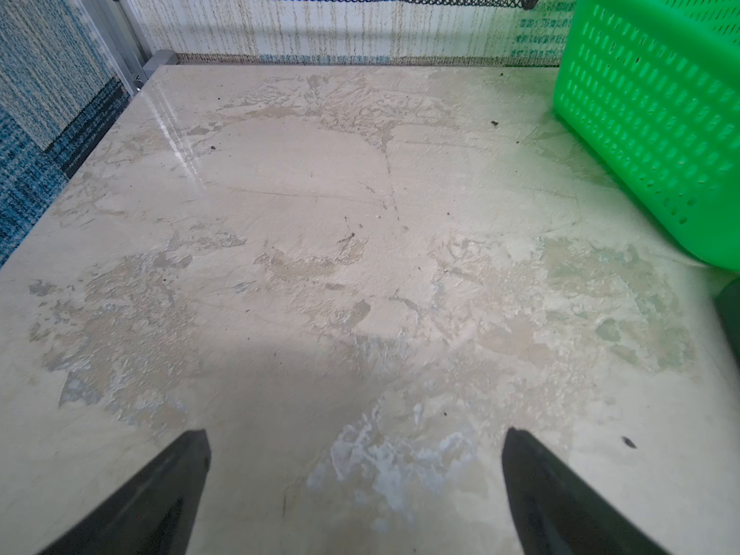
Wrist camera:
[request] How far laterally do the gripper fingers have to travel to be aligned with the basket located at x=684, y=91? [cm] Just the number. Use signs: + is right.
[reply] 18
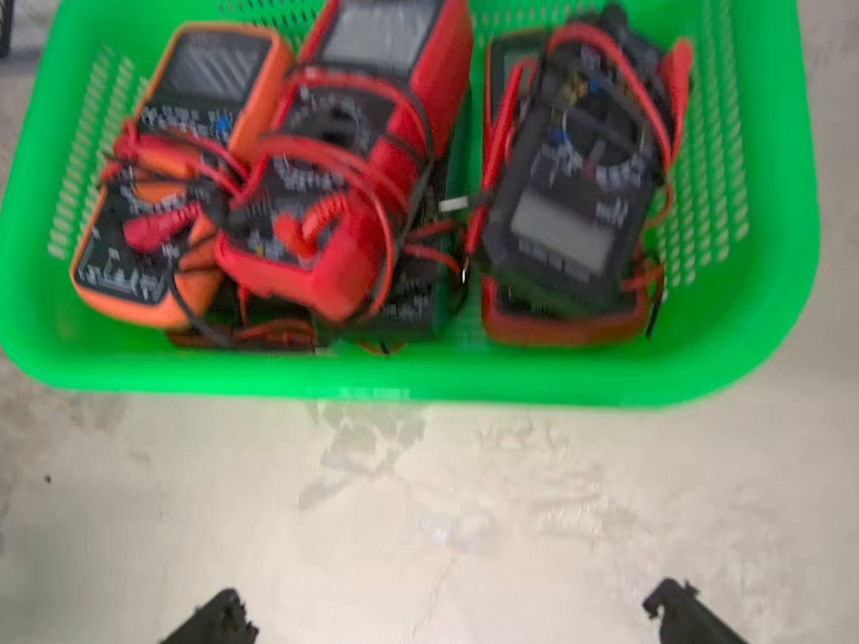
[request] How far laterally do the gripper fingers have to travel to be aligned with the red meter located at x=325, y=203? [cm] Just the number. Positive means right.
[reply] -5
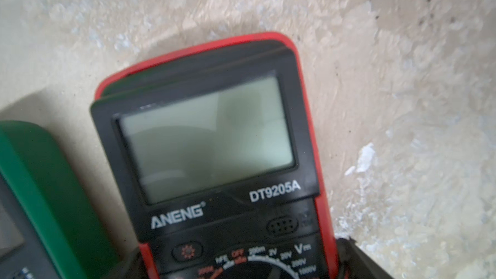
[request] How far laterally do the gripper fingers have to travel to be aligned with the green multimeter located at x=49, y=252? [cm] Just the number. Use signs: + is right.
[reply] -9
